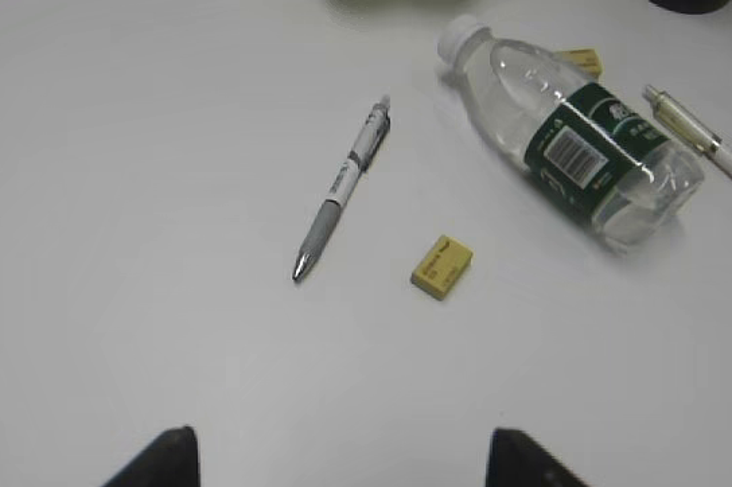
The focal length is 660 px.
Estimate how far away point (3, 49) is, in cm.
45.9
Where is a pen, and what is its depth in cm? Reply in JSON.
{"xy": [377, 124], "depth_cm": 41.7}
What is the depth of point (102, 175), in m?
0.409
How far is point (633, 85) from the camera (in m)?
0.449
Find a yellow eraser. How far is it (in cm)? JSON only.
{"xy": [447, 261], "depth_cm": 37.1}
